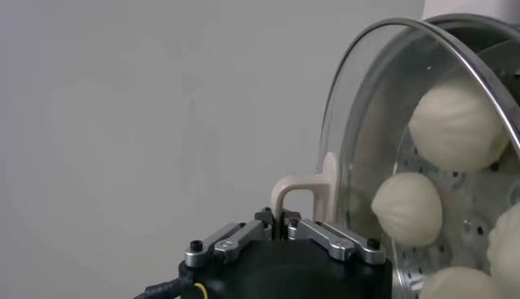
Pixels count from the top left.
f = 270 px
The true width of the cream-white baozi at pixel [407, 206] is 62 mm.
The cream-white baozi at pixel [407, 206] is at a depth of 256 mm.
